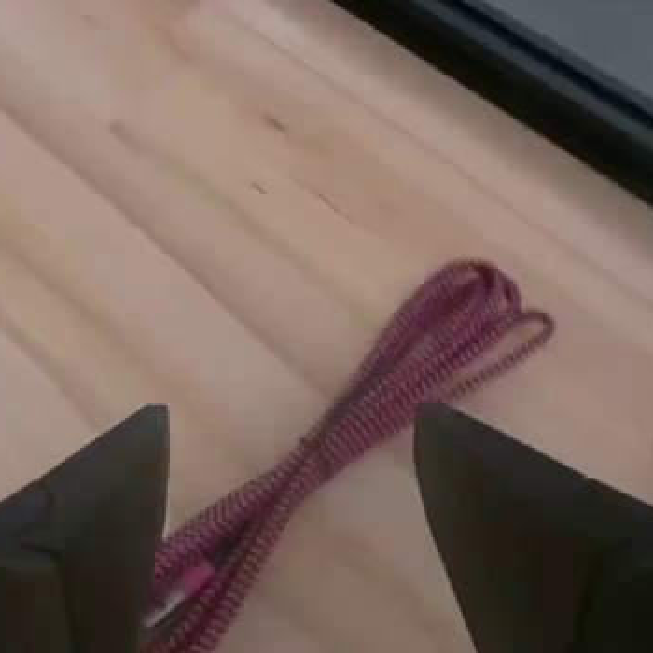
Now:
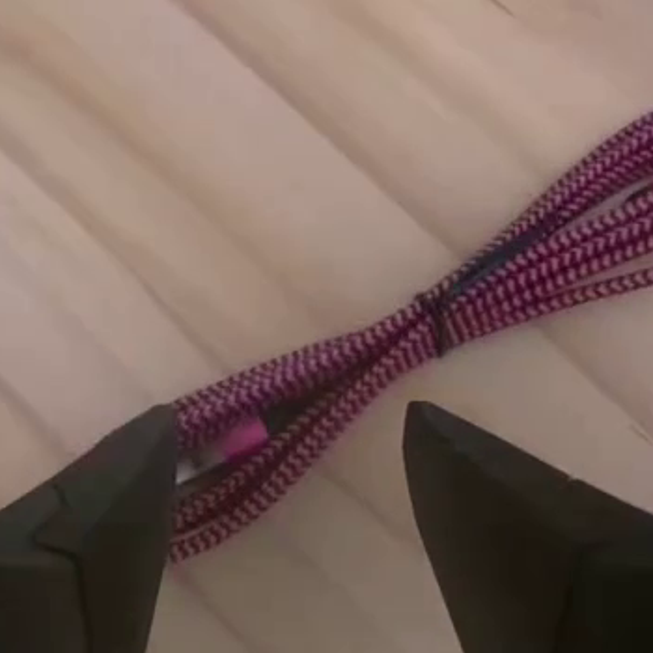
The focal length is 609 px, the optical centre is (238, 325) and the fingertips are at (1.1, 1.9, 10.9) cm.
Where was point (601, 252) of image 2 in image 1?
[423, 379]
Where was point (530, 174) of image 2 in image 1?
[363, 325]
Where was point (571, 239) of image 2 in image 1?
[403, 372]
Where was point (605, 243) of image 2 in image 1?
[425, 371]
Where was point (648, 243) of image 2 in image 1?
[449, 368]
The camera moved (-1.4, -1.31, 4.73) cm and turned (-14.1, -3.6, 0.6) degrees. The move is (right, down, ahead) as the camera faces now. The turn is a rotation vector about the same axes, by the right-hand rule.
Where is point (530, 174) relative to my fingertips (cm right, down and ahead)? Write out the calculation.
Match in image 1: (363, 325)
Lens distortion: small
With the camera's turn undone = (363, 325) rotated by (14.1, 3.6, -0.6) degrees = (407, 169)
Disparity in x = 407 − 530 = -123 px
Pixels from centre = 407 − 238 = 169 px
Depth = (focal length × move right − pixels from centre × move ahead) ÷ disparity = (609 × (-1.4) − 169 × 4.73) ÷ (-123) = (-852.6 − 799.37) ÷ (-123) = -1651.97 ÷ (-123) = 13.4 cm
Right of the camera = (x − centre x) × depth ÷ focal length = (530 − 238) × 13.4 ÷ 609 = 6.4 cm
Down from the camera = (y − centre y) × depth ÷ focal length = (174 − 325) × 13.4 ÷ 609 = -3.3 cm
From the fingertips = (right, down, depth) − fingertips = (6.4, -3.3, 13.4) − (1.1, 1.9, 10.9) = (5.3, -5.2, 2.5) cm
Between the fingers? no
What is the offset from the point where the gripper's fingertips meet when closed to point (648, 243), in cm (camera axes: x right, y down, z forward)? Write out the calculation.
Match in image 1: (449, 368)
Lens distortion: small
With the camera's turn undone = (449, 368) rotated by (14.1, 3.6, -0.6) degrees = (496, 214)
Disparity in x = 496 − 648 = -152 px
Pixels from centre = 496 − 238 = 258 px
Depth = (focal length × move right − pixels from centre × move ahead) ÷ disparity = (609 × (-1.4) − 258 × 4.73) ÷ (-152) = (-852.6 − 1220.34) ÷ (-152) = -2072.94 ÷ (-152) = 13.6 cm
Right of the camera ≈ 9.3 cm
Down from the camera ≈ -1.9 cm
From the fingertips = (right, down, depth) − fingertips = (9.3, -1.9, 13.6) − (1.1, 1.9, 10.9) = (8.2, -3.8, 2.7) cm
Between the fingers? no
